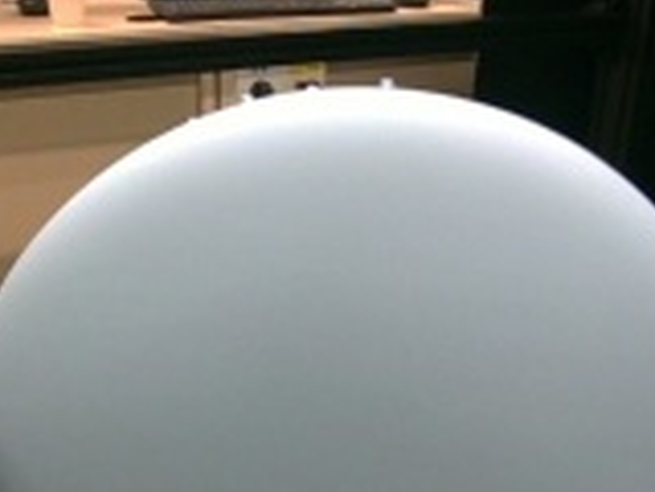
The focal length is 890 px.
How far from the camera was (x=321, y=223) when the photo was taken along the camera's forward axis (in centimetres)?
7.7

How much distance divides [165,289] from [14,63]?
93.7 cm

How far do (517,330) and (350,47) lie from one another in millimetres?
1109

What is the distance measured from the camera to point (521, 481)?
76 millimetres

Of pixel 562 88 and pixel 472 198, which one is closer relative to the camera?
pixel 472 198

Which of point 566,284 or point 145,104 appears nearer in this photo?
point 566,284

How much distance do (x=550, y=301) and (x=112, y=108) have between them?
1513 mm

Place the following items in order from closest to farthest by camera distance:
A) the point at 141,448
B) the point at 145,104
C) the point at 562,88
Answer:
the point at 141,448, the point at 562,88, the point at 145,104

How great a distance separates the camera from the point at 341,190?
0.257 feet

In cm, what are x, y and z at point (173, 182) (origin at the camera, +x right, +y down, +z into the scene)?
(-1.4, -0.6, 7.9)

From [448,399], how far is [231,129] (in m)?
0.031

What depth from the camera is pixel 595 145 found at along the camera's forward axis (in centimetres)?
136.1

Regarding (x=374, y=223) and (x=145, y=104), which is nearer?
(x=374, y=223)

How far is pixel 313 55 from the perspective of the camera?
44.46 inches

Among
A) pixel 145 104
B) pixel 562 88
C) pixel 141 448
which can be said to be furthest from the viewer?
pixel 145 104

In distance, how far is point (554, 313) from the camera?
0.078 meters

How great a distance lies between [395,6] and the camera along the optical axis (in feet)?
5.483

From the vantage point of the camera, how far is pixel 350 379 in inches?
2.95

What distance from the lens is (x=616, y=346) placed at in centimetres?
8.0

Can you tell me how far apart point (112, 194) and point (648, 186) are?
1.359m

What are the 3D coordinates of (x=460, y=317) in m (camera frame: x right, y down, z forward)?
(0.011, 0.006, 0.077)

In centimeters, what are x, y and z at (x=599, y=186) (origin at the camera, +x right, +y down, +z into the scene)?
(2.5, -0.5, 8.5)
